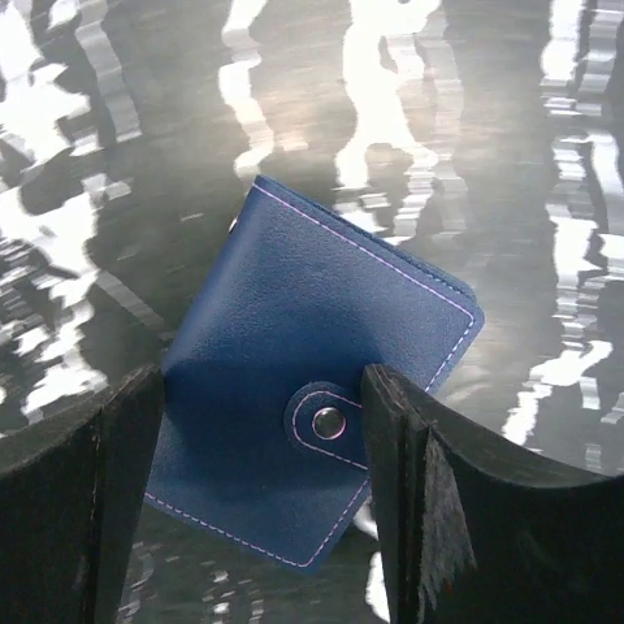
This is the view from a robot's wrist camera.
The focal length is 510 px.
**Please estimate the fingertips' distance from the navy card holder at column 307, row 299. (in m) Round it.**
The fingertips are 0.03 metres from the navy card holder at column 307, row 299.

